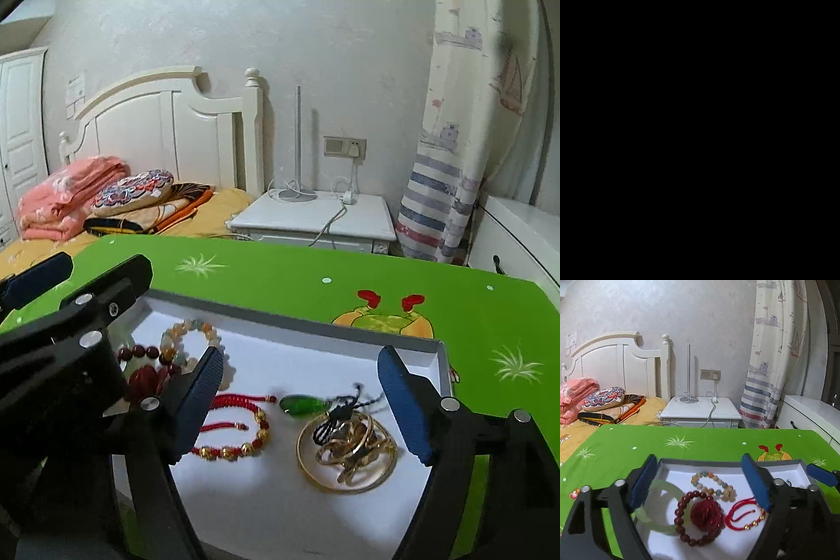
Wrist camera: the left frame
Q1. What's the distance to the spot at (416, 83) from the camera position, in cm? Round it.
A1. 74 cm

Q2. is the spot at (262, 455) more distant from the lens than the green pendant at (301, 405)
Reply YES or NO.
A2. NO

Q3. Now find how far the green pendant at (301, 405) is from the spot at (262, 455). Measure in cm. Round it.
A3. 4 cm

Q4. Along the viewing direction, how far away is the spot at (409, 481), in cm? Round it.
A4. 11 cm

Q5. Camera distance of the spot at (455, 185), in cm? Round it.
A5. 62 cm

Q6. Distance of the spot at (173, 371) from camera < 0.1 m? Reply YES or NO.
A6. NO

